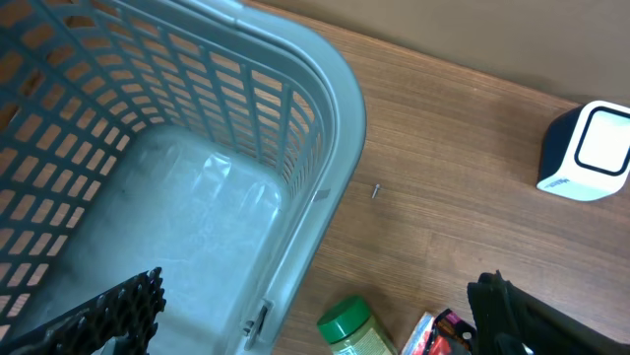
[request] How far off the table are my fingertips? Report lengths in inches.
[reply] Roughly 13.9 inches.
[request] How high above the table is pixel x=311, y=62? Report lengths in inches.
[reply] Roughly 10.9 inches.
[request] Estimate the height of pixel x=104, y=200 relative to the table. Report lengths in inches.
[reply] Roughly 1.3 inches.
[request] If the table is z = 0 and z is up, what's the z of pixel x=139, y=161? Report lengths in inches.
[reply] Roughly 1.2 inches.
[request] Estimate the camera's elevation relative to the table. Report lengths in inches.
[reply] Roughly 17.8 inches.
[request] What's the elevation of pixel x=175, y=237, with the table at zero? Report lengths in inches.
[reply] Roughly 1.1 inches.
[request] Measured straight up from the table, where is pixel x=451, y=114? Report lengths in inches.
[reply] Roughly 0.0 inches.
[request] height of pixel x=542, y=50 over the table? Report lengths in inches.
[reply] Roughly 2.9 inches.
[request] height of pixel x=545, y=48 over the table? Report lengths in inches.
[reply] Roughly 3.0 inches.
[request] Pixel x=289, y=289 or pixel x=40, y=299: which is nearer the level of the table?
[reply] Pixel x=40, y=299.
